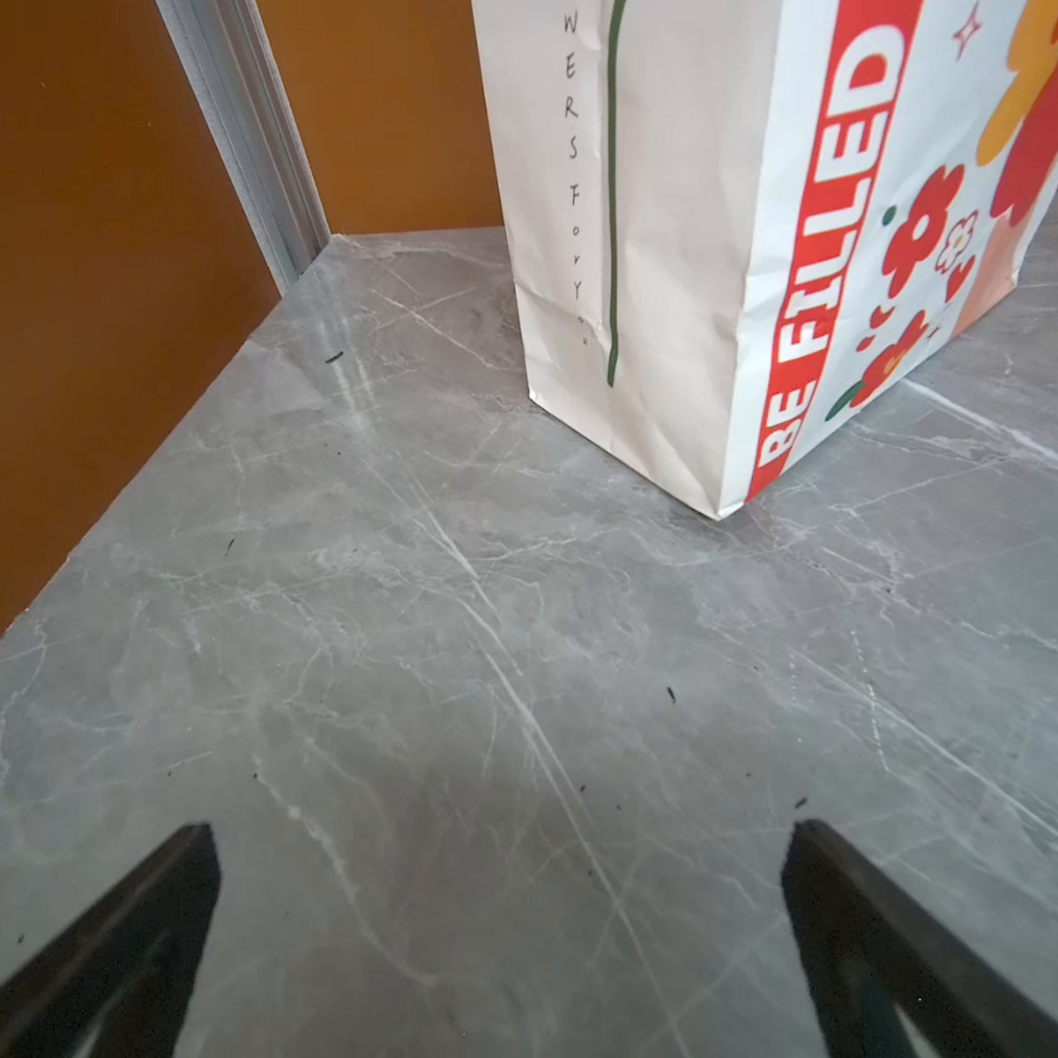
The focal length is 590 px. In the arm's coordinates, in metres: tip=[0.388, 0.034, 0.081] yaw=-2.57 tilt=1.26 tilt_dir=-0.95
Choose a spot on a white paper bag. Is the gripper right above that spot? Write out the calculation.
White paper bag: pixel (779, 174)
Going straight down, the gripper lands at: (535, 960)
Error right in the image ≈ 0.074 m
Error up in the image ≈ 0.122 m
Image right, in the arm's axes = (cos(yaw), sin(yaw)) = (cos(-2.57), sin(-2.57)) = (-0.841, -0.541)
Image up, in the arm's axes = (-sin(yaw), cos(yaw)) = (0.541, -0.841)
Move = error right × image right + error up × image up = 0.074 × (-0.841, -0.541) + 0.122 × (0.541, -0.841) = (0.004, -0.143) m
Goal = tip + move = (0.388, 0.034) + (0.004, -0.143) = (0.392, -0.109) m
Distance to move = √(0.004² + (-0.143)²) = 0.143 m
Lined up (within 0.02 m)? 0.143 ≥ 0.02, so no
